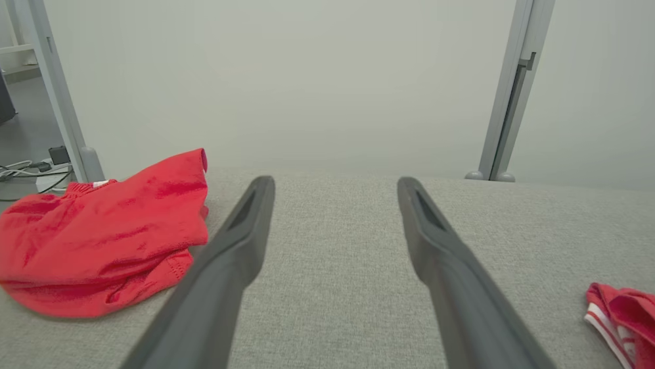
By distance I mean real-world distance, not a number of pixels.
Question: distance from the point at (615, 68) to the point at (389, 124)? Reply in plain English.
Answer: Roughly 45.2 cm.

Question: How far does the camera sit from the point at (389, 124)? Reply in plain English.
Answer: Looks like 68.6 cm.

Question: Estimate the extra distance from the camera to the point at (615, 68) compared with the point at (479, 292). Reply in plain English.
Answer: Estimated 49.6 cm.

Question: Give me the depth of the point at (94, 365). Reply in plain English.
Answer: Around 21.4 cm.

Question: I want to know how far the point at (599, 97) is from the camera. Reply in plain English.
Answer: Looks like 59.0 cm.

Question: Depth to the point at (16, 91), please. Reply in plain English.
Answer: 220.6 cm, roughly.

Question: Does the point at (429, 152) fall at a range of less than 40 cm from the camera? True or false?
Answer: false

